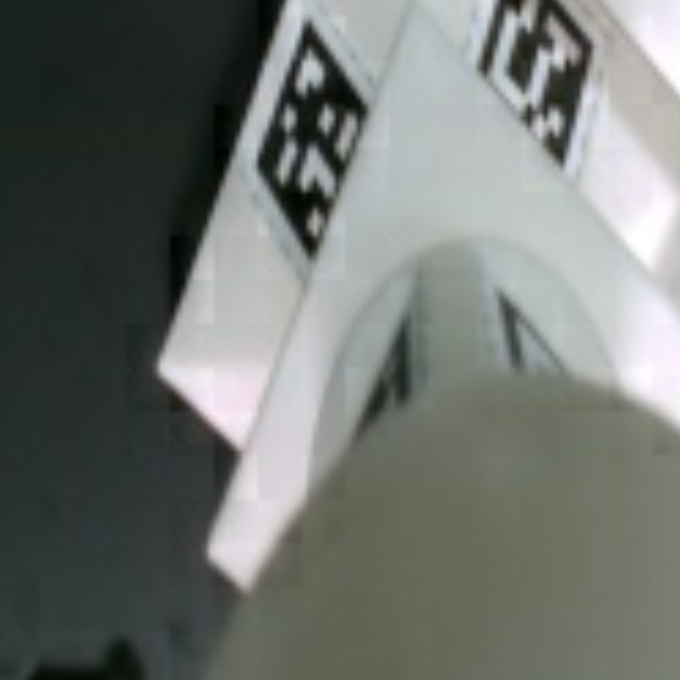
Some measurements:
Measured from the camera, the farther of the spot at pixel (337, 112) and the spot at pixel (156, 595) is the spot at pixel (156, 595).
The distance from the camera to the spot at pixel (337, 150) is 16.5cm.
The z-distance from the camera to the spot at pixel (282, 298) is 17.1cm.
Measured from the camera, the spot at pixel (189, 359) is 18.4cm away.
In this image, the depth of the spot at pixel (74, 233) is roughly 19.3cm.
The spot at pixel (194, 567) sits 20.7cm from the camera.
